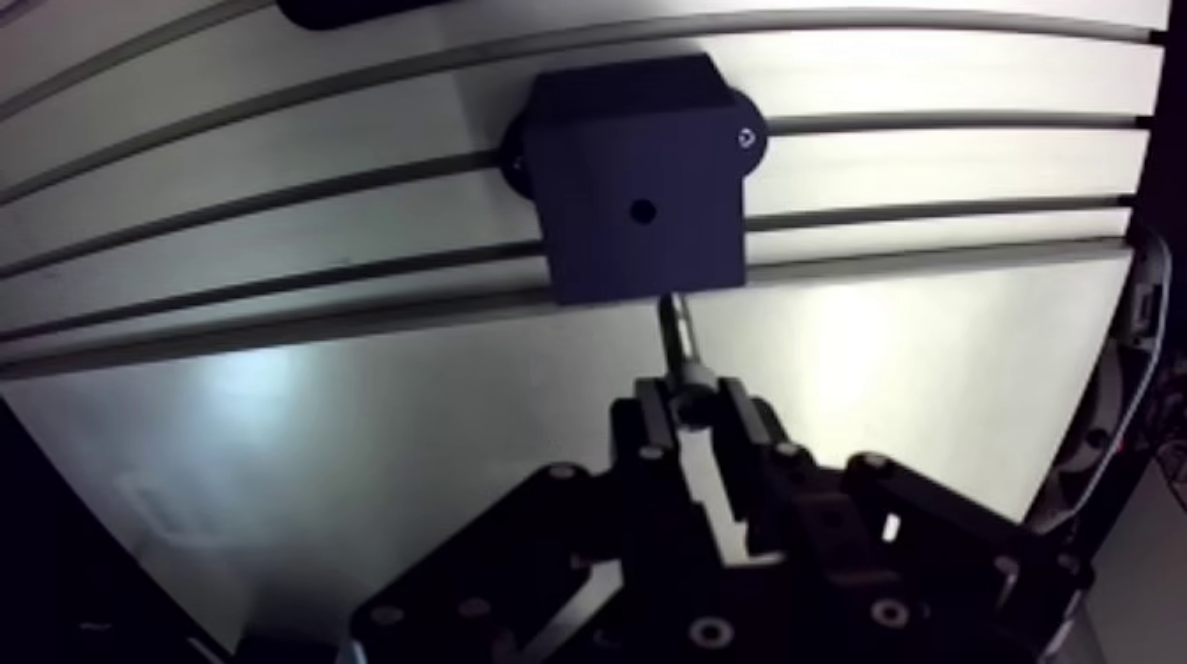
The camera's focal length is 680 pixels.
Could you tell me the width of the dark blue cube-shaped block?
10.7 cm.
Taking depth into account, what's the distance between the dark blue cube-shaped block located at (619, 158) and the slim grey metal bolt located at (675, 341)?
7.5 cm.
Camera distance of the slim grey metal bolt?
18.7 cm.
